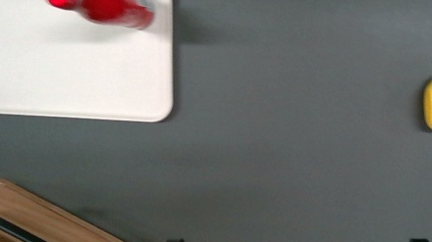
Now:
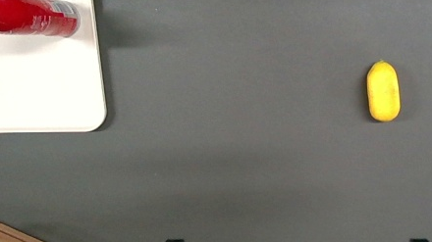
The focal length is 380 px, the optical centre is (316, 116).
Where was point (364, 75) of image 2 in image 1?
[423, 87]
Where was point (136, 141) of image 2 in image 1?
[198, 135]
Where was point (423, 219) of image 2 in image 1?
out of view
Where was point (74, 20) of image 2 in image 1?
[151, 13]
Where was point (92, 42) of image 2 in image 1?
[166, 36]
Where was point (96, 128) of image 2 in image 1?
[160, 119]
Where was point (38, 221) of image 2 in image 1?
[93, 206]
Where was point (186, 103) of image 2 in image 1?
[250, 101]
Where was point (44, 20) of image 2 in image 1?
[132, 12]
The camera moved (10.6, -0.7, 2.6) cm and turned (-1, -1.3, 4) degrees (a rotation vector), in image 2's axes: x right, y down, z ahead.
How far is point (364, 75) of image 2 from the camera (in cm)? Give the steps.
In image 1: (423, 87)
Lens distortion: small
Corrected for the turn = (423, 87) rotated by (1, 1.3, -4) degrees = (430, 72)
Shift in x = 430 - 364 = 66 px
Pixels from centre = 430 - 316 = 114 px
Depth = (focal length · move right - pixels from centre · move ahead) / shift = (380 · 10.6 - 114 · 2.6) / 66 = (4028 - 296.4) / 66 = 3731.6 / 66 = 56.5 cm
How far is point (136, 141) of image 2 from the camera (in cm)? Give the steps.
In image 1: (198, 135)
Lens distortion: small
Corrected for the turn = (198, 135) rotated by (1, 1.3, -4) degrees = (209, 136)
Shift in x = 209 - 136 = 73 px
Pixels from centre = 209 - 316 = -107 px
Depth = (focal length · move right - pixels from centre · move ahead) / shift = (380 · 10.6 - (-107) · 2.6) / 73 = (4028 - (-278.2)) / 73 = 4306.2 / 73 = 59.0 cm
